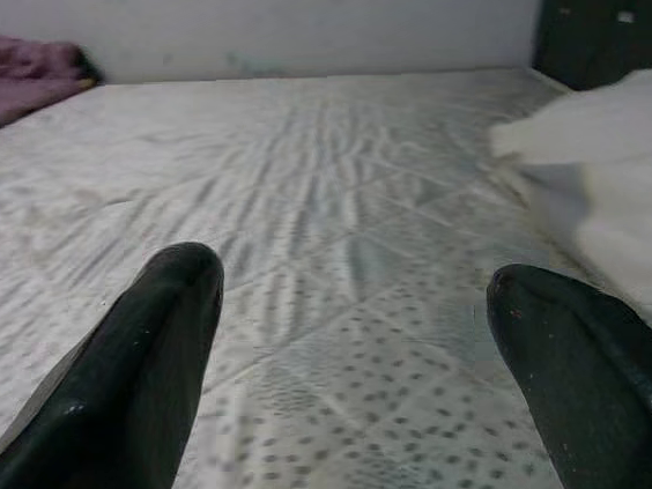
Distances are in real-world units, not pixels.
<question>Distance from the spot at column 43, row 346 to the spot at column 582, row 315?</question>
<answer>Roughly 43.5cm</answer>
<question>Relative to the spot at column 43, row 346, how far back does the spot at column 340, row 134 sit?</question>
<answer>Roughly 47.2cm</answer>
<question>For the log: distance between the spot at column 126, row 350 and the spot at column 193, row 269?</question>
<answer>Roughly 2.6cm</answer>
